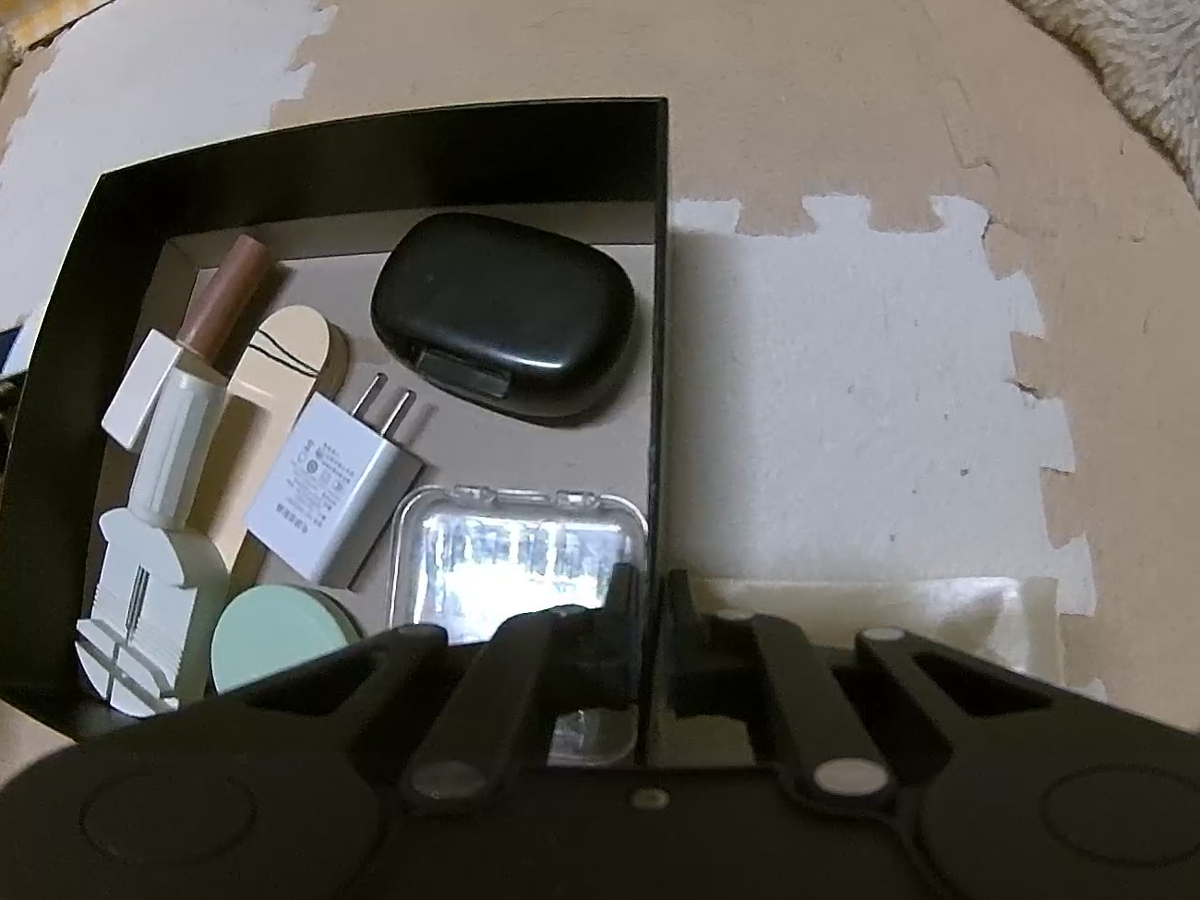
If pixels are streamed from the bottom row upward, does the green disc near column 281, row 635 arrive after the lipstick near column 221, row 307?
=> no
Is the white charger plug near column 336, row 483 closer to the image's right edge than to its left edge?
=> no
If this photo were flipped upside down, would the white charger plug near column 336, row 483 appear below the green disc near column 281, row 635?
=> yes
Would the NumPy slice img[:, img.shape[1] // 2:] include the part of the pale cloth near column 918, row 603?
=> yes
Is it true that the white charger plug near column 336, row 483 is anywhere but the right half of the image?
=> yes
